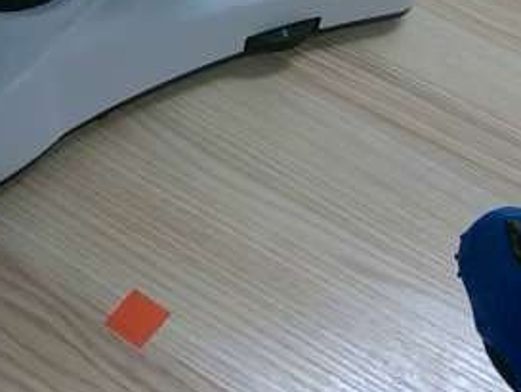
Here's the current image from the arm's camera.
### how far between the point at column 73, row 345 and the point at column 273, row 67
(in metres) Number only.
0.176

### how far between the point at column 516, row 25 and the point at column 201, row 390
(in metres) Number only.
0.277

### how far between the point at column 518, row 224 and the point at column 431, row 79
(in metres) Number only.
0.304

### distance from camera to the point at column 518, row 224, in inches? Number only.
4.1

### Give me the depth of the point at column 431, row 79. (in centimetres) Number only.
39.6

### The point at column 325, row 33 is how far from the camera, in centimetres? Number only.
40.4

